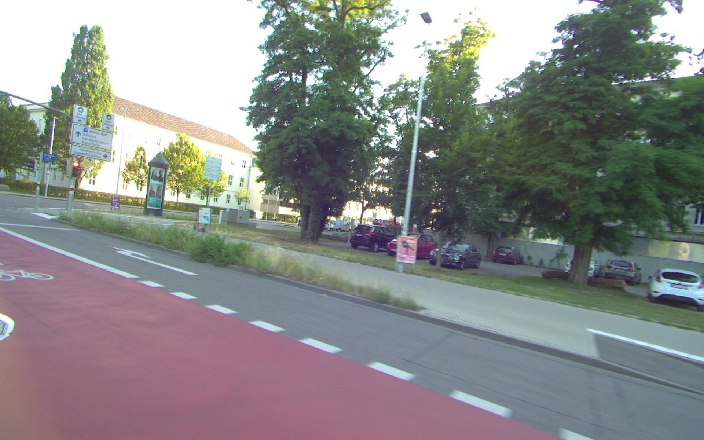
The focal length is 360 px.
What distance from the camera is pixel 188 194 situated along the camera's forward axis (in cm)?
5821

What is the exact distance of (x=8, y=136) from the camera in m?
42.9

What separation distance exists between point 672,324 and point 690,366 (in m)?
3.24

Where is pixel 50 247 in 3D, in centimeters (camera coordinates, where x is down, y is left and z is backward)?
(45, 806, -961)

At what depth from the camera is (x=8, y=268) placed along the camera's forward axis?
6439 mm

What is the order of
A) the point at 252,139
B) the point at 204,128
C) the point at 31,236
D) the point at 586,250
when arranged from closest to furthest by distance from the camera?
the point at 31,236 < the point at 586,250 < the point at 252,139 < the point at 204,128

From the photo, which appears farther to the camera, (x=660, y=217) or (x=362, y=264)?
(x=660, y=217)

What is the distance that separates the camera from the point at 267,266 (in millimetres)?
9837

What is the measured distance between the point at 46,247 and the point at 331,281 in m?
7.66

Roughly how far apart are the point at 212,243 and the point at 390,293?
246 inches

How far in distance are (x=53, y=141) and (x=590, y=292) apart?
57281 millimetres

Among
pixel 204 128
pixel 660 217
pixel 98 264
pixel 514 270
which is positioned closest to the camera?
pixel 98 264

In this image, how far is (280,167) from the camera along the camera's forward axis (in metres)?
19.9

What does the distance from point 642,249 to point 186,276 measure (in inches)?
1284

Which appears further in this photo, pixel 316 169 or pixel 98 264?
pixel 316 169

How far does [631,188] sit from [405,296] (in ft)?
41.6

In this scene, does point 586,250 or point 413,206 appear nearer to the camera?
point 413,206

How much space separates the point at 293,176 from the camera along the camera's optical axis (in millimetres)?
20953

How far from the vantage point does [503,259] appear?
95.2 ft

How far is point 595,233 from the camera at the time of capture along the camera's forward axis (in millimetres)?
16704

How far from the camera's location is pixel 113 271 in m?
7.57

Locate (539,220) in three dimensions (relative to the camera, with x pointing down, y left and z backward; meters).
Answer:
(-0.43, -9.17, -17.84)

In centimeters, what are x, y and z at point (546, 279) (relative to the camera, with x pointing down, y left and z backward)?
(266, -1084, -2030)
